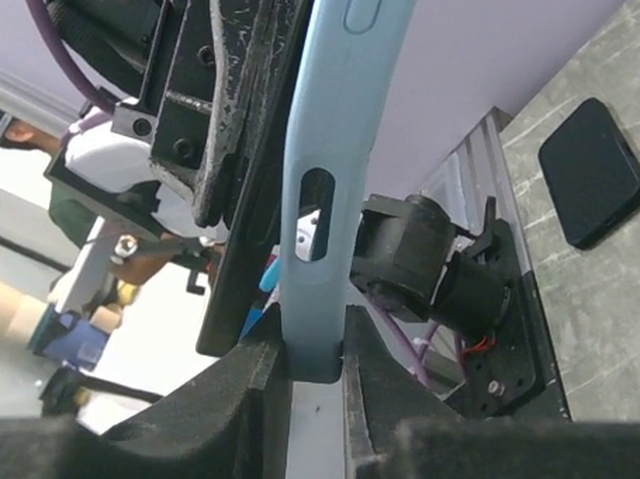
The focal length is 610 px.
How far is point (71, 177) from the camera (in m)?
0.52
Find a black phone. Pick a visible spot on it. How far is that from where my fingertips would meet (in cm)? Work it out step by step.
Where the fingertips would meet: at (317, 317), depth ≈ 14.9 cm
Black phone: at (597, 183), depth ≈ 48.9 cm
Ahead = object depth - fingertip depth = 48.9 - 14.9 = 34.0 cm
Right of the fingertips ≈ 21.1 cm
Down from the fingertips ≈ -6.4 cm
Distance = √(ahead² + right² + down²) = √(34.0² + 21.1² + (-6.4)²) = 40.5 cm
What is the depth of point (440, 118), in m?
0.75
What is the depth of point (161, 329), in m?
2.96
